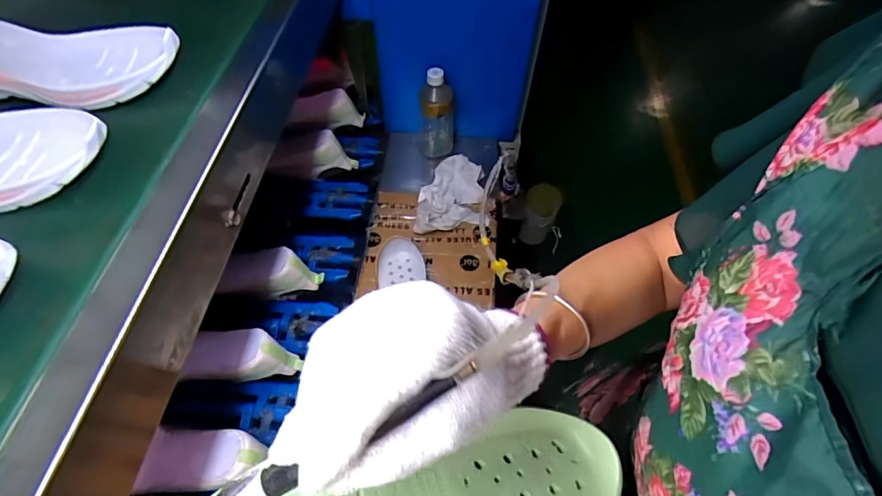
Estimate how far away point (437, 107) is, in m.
0.786
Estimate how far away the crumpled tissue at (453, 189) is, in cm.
82.1
